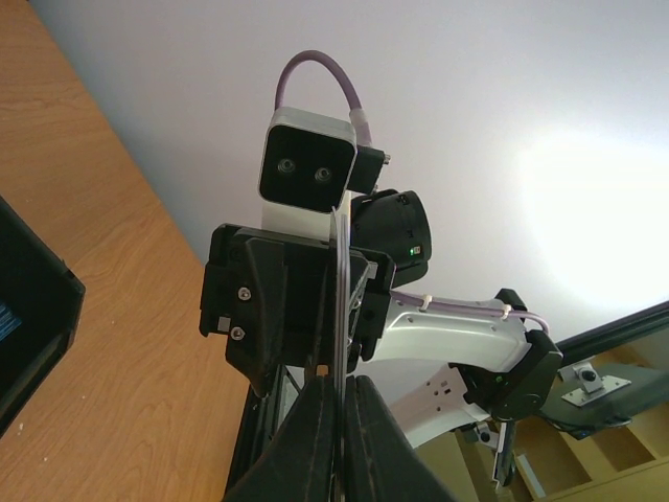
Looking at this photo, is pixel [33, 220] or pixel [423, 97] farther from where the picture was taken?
pixel [423, 97]
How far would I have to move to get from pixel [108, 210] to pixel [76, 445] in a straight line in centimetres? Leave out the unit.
29.7
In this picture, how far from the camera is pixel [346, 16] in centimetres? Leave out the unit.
63.6
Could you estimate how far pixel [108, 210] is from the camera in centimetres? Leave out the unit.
53.4
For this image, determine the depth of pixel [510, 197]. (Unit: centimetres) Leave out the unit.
74.1
